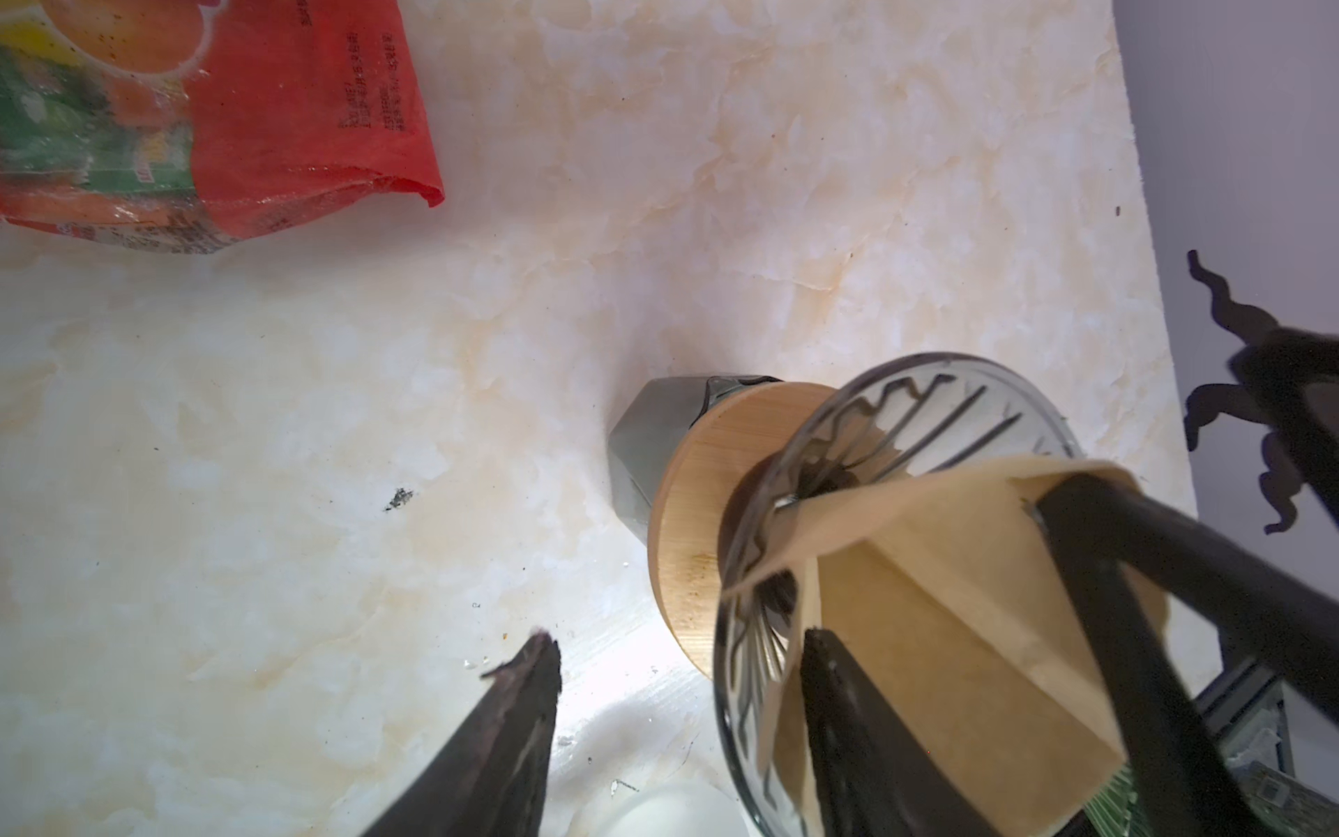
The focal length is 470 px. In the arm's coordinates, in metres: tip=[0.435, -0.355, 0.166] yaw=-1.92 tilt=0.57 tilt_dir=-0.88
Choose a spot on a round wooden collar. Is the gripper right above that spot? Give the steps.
Round wooden collar: pixel (750, 425)
Spot straight below the gripper: (581, 511)
Offset right in the picture ≈ 0.041 m
Offset up in the picture ≈ 0.044 m
Picture right, in the arm's axes = (cos(yaw), sin(yaw)) = (cos(-1.92), sin(-1.92)) = (-0.342, -0.940)
Picture up, in the arm's axes = (-sin(yaw), cos(yaw)) = (0.940, -0.342)
Move = offset right × picture right + offset up × picture up = 0.041 × (-0.342, -0.940) + 0.044 × (0.940, -0.342) = (0.027, -0.054) m
Target = tip + move = (0.435, -0.355) + (0.027, -0.054) = (0.462, -0.409) m
Length of the move = √(0.027² + (-0.054)²) = 0.060 m
Lined up (within 0.02 m)? 0.060 ≥ 0.02, so no
